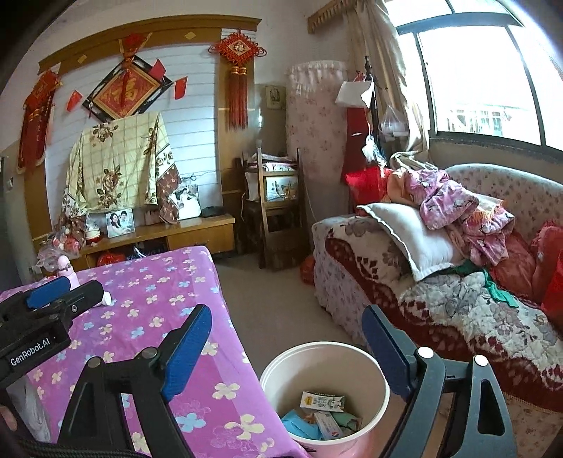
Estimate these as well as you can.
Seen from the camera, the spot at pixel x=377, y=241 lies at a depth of 75.0 centimetres.
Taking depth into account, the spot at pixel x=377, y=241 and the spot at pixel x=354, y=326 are 39.3 centimetres apart.
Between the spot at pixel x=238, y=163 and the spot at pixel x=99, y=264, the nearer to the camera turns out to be the spot at pixel x=99, y=264.
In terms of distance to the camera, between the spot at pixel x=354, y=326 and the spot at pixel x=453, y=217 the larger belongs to the spot at pixel x=354, y=326.
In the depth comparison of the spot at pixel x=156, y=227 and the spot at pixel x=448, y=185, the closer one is the spot at pixel x=448, y=185.
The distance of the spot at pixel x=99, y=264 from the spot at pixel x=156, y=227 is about 58.8 centimetres.
